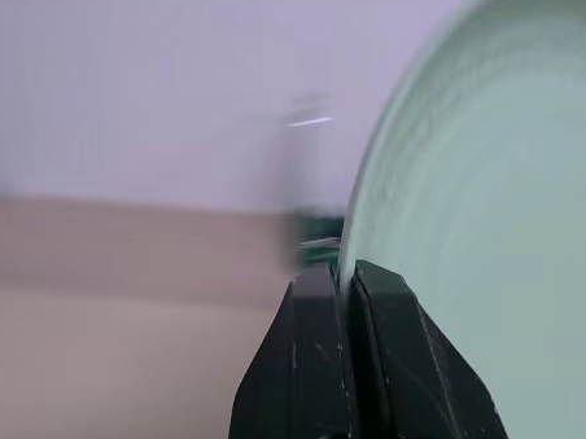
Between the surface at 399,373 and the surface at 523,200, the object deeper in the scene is the surface at 523,200.
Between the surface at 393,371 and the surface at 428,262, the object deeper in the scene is the surface at 428,262.
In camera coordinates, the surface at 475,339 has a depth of 12 cm.
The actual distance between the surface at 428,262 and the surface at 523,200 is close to 3 cm.
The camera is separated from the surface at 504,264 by 13 cm.
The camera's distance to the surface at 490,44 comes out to 13 cm.
